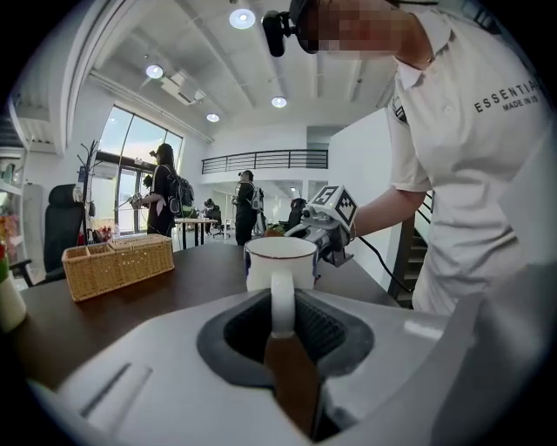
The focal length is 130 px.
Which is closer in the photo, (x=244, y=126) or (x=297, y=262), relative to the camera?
(x=297, y=262)

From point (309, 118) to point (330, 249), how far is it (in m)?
6.257

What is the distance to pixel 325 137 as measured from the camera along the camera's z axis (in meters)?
4.600

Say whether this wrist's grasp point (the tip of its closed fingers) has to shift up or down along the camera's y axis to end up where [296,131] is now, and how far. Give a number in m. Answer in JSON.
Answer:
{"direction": "up", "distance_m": 3.937}

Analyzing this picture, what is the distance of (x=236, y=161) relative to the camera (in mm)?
5817

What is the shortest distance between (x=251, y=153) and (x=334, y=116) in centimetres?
390.0

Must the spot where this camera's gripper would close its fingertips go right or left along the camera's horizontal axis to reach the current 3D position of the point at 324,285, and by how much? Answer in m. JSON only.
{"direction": "right", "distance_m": 0.116}

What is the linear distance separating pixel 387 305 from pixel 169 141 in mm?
7541

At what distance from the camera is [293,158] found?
514.7 centimetres

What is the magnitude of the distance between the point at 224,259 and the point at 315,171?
205.98 inches

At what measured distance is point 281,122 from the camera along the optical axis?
4.904 metres

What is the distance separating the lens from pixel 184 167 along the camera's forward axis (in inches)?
204.14

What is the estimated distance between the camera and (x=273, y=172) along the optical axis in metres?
5.472

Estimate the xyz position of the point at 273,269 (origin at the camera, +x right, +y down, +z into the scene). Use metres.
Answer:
(-0.005, 0.041, 0.111)

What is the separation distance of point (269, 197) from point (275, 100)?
4.201 meters

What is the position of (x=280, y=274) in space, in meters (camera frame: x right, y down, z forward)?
(0.001, 0.044, 0.107)

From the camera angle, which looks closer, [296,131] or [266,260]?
[266,260]

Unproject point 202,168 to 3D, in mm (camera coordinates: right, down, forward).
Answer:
(-4185, -2953, 6204)

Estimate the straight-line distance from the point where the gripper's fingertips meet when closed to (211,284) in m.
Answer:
0.298

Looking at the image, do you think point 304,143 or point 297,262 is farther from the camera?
point 304,143

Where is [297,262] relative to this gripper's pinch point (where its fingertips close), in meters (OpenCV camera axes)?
(0.007, -0.019, 0.002)

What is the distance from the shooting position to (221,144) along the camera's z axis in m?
5.814

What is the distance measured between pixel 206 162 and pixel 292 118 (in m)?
4.854

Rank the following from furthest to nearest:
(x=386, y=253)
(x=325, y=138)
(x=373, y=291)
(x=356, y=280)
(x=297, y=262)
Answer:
(x=325, y=138)
(x=386, y=253)
(x=356, y=280)
(x=373, y=291)
(x=297, y=262)

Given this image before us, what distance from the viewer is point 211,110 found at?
4.662 meters

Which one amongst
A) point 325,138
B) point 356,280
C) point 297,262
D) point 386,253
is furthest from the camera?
point 325,138

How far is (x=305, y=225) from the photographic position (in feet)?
0.908
